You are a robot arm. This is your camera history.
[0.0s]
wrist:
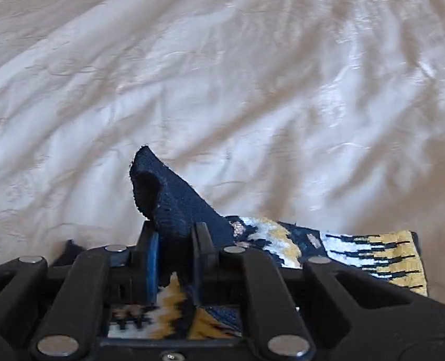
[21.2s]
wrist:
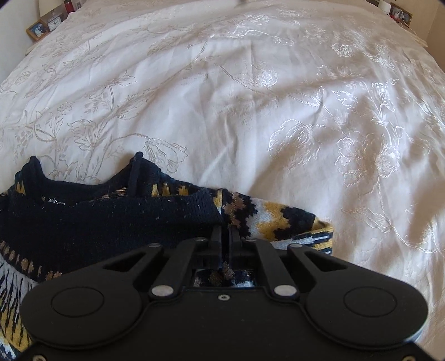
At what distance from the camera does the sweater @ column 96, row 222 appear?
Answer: 14.4 centimetres
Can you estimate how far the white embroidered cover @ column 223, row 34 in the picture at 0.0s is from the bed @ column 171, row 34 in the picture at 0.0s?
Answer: 8.0 centimetres
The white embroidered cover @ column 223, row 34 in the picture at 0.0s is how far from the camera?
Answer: 56.0 centimetres
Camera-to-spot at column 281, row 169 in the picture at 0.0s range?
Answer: 40.8 centimetres
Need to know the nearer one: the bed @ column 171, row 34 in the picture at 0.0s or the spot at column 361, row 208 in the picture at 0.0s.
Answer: the spot at column 361, row 208 in the picture at 0.0s
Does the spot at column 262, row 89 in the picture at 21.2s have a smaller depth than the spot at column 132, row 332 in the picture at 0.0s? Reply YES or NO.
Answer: YES
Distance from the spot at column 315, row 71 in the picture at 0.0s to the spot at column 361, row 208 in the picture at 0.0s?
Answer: 19.4 centimetres
